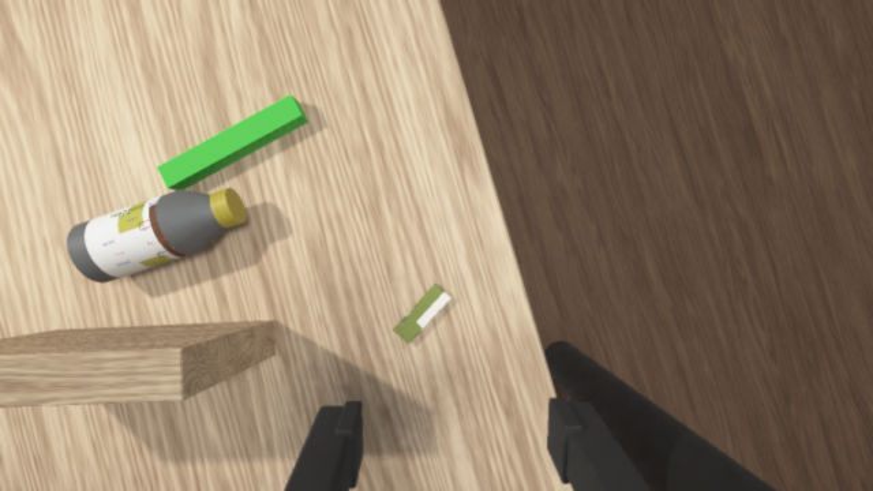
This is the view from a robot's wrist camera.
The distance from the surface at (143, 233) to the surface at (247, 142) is 10.6 centimetres.
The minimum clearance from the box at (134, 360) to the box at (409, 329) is 10.1 centimetres.
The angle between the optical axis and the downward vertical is 4 degrees.
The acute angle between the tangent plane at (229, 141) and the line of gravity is 90 degrees.
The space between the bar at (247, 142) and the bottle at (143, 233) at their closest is 1.0 centimetres.
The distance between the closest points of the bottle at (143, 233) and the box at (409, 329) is 15.0 centimetres.
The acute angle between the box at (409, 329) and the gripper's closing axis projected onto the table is 47 degrees.
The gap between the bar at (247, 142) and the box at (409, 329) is 17.7 centimetres.
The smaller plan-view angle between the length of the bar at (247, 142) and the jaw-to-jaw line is 27 degrees.
